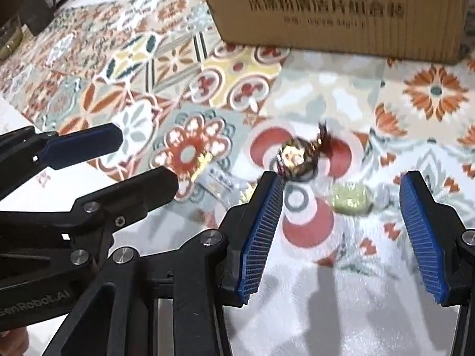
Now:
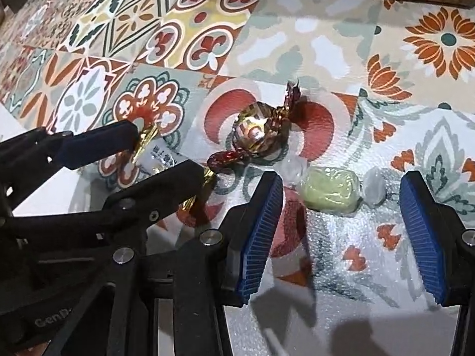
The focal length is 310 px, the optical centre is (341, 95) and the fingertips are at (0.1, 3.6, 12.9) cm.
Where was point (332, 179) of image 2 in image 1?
[351, 190]
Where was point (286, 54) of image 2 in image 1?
[313, 101]
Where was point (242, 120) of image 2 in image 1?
[286, 150]
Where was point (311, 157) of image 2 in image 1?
[335, 177]
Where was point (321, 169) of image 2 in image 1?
[343, 184]
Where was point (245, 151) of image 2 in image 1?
[288, 172]
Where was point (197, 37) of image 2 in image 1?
[237, 83]
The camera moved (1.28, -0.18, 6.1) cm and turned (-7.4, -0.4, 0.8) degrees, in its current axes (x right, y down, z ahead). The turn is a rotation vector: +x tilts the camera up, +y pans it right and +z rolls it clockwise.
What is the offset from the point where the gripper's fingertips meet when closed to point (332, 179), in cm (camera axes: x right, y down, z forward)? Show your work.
Same point in image 1: (351, 190)
Lens distortion: too large to triangulate
Depth ≈ 13.0 cm
Right of the camera = (x - centre x) * depth / focal length = (332 - 341) * 13.0 / 310 = -0.4 cm
Down from the camera = (y - centre y) * depth / focal length = (179 - 95) * 13.0 / 310 = 3.5 cm
From the fingertips = (right, down, depth) - fingertips = (-0.4, 3.5, 13.0) - (0.1, 3.6, 12.9) = (-0.5, -0.1, 0.1) cm
Is that point where the fingertips would close? yes
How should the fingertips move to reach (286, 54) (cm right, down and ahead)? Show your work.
Same point in image 1: (313, 101)
Lens distortion: small
Without the rotation = (313, 101) rotated by (7.4, 0.4, -0.8) degrees = (315, 61)
Parallax in x = 315 - 286 = 29 px
Pixels from centre = 315 - 341 = -26 px
Depth = (focal length * move right - pixels from centre * move ahead) / parallax = (310 * 1.28 - (-26) * 6.1) / 29 = (396.8 - (-158.6)) / 29 = 555.4 / 29 = 19.2 cm
Right of the camera = (x - centre x) * depth / focal length = (286 - 341) * 19.2 / 310 = -3.4 cm
Down from the camera = (y - centre y) * depth / focal length = (54 - 95) * 19.2 / 310 = -2.5 cm
From the fingertips = (right, down, depth) - fingertips = (-3.4, -2.5, 19.2) - (0.1, 3.6, 12.9) = (-3.5, -6.1, 6.3) cm
Is that point where the fingertips would close? no
